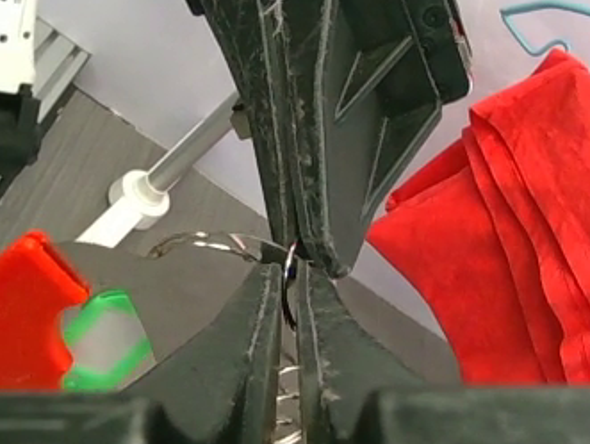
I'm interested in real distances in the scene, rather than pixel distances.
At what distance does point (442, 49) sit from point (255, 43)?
60 mm

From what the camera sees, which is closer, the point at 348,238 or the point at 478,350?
the point at 348,238

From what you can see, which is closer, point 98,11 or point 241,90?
point 241,90

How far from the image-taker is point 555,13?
724 mm

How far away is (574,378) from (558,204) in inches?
5.85

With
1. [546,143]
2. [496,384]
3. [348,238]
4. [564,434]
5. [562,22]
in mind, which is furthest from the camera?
[562,22]

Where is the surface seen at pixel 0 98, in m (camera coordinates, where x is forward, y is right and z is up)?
(0.490, -0.208, 0.087)

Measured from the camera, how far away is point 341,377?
86 millimetres

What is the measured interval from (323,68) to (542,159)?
19.94 inches

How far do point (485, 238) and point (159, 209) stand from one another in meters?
0.325

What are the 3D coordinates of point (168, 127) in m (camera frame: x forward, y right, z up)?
(0.847, -0.153, 0.115)

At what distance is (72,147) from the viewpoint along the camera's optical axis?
72.6 centimetres

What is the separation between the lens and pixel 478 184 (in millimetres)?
662

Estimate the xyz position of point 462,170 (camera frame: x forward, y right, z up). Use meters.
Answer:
(0.685, 0.164, 0.051)

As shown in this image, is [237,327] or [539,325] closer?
[237,327]

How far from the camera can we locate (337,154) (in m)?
0.162

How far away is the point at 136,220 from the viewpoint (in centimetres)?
69.4

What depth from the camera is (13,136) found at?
0.500m

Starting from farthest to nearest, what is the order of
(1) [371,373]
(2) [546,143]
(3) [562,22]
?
1. (3) [562,22]
2. (2) [546,143]
3. (1) [371,373]

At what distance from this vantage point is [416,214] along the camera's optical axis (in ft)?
2.317

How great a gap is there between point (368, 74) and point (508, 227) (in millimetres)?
500

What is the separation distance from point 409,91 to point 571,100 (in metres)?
0.461

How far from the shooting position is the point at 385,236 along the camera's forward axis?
2.377 feet
